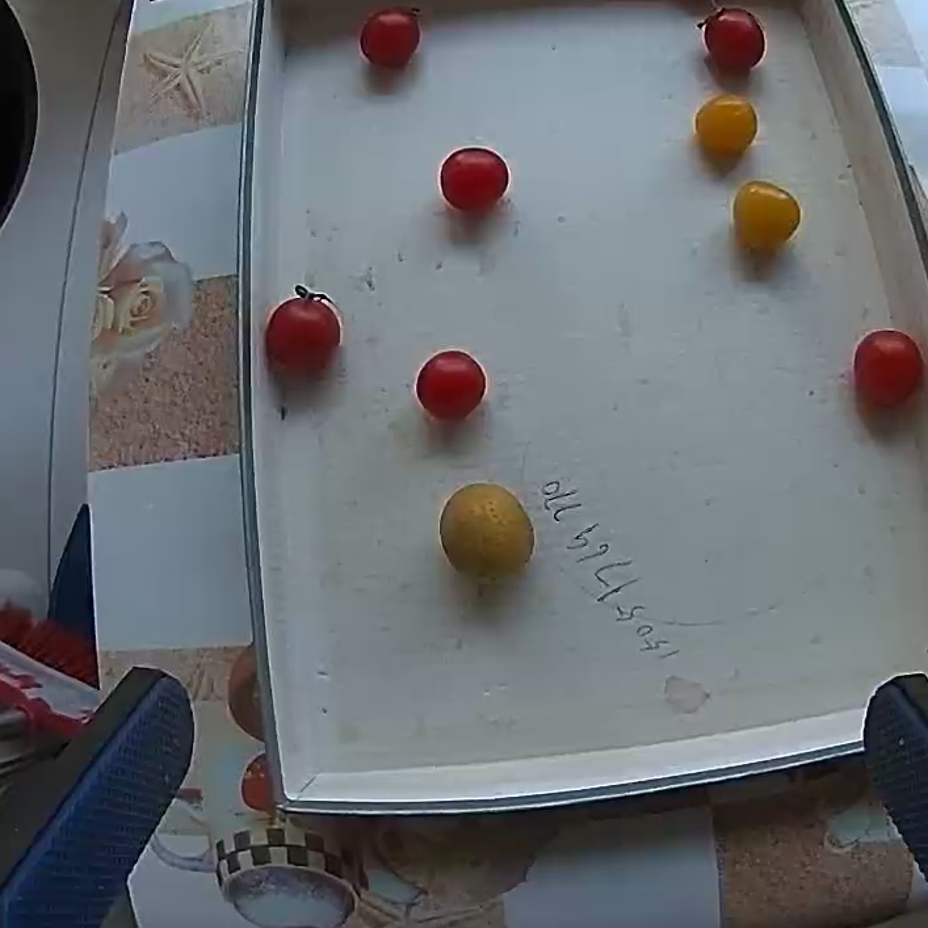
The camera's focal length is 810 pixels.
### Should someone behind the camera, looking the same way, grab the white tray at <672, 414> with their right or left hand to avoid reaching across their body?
right

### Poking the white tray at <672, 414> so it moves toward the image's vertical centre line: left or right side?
right

